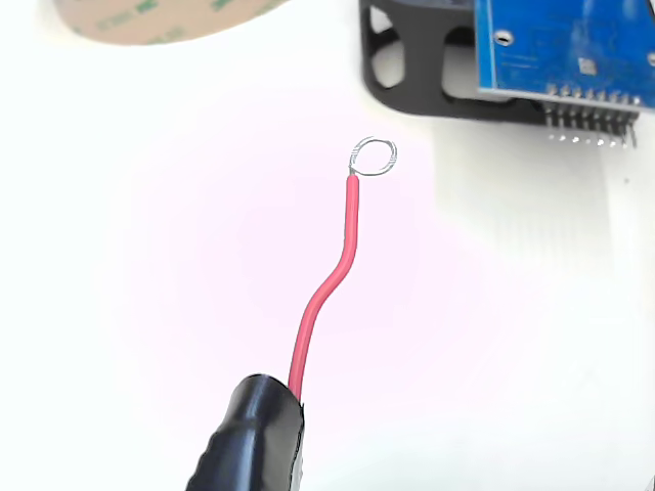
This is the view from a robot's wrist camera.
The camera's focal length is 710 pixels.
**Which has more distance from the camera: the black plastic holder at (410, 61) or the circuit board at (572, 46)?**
The black plastic holder.

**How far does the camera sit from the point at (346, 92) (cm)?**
About 37.3 cm.

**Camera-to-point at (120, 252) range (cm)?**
About 32.8 cm.

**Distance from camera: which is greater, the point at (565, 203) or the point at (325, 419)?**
The point at (565, 203).

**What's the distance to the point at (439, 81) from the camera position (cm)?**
About 33.9 cm.

